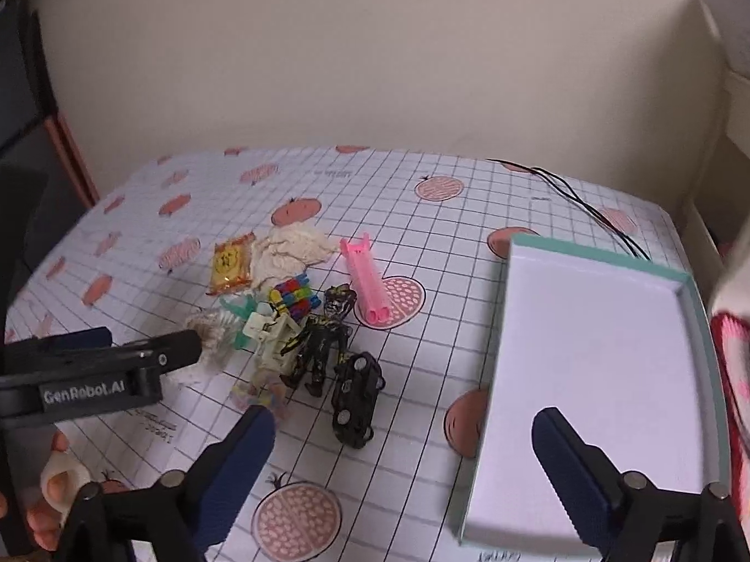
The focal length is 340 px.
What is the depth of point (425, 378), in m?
0.262
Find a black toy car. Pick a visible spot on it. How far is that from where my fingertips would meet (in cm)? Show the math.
Where the fingertips would meet: at (402, 405), depth ≈ 12.9 cm
Black toy car: at (359, 382), depth ≈ 23.2 cm
Forward = object depth - fingertip depth = 23.2 - 12.9 = 10.3 cm
Right of the fingertips ≈ -2.9 cm
Down from the fingertips ≈ 1.3 cm
Distance = √(forward² + right² + down²) = √(10.3² + (-2.9)² + 1.3²) = 10.8 cm
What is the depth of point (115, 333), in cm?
30.9
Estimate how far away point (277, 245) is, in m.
0.314
